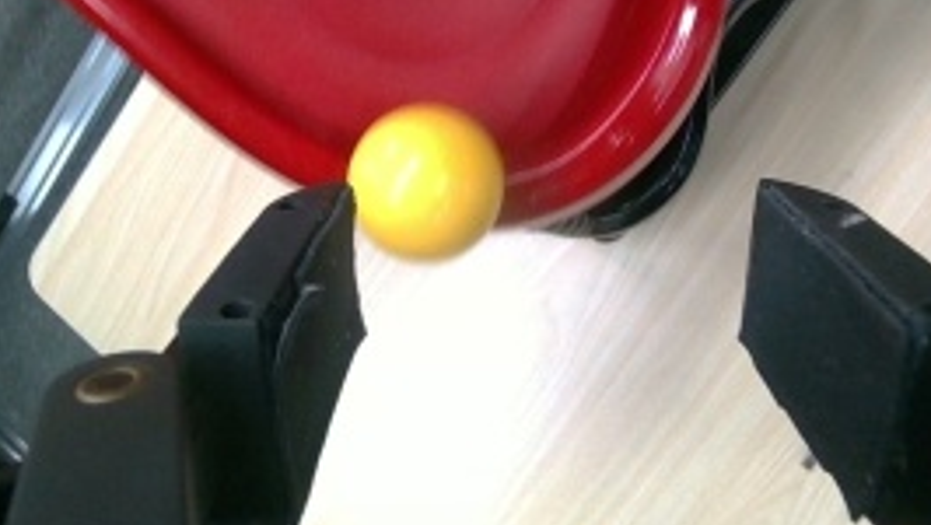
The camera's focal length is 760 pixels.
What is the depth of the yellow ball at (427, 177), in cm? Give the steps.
Real size ≈ 3.1 cm
Endpoints: (427, 103), (427, 260)
Apparent size = 260 - 103 = 157 px
Distance = focal length * real size / apparent size = 760 * 3.1 / 157 = 15.0 cm
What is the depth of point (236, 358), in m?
0.071
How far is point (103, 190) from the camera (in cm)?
56.6
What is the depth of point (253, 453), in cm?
7.3
